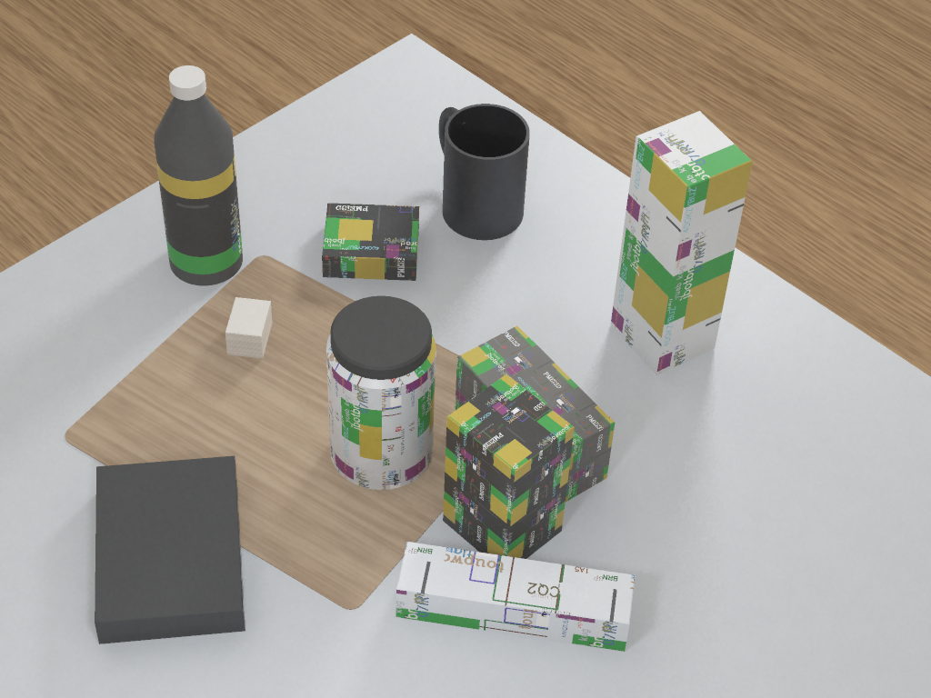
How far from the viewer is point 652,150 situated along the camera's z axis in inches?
56.71

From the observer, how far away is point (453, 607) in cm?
137.7

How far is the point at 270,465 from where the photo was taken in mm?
1496

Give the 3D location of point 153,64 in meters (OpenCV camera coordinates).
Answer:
(-0.523, -0.475, 2.993)

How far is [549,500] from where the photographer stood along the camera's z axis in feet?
4.617

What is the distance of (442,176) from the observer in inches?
68.70

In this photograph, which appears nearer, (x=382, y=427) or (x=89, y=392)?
(x=382, y=427)

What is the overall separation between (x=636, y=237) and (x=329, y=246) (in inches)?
11.60

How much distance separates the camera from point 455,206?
5.481ft

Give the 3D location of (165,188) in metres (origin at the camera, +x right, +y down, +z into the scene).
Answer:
(-0.262, -0.140, 1.562)

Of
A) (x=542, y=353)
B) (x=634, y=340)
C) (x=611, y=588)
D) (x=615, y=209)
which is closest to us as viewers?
(x=611, y=588)

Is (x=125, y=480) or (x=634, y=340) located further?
(x=634, y=340)

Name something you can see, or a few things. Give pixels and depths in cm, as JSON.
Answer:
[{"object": "jar", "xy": [381, 392], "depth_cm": 138.4}, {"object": "box", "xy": [167, 550], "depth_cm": 139.7}]

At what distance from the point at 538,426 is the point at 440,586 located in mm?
145

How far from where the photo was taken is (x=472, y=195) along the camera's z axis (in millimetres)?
1648

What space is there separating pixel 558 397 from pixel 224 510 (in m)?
0.285

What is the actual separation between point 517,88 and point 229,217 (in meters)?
1.458

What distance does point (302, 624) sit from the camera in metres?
1.392
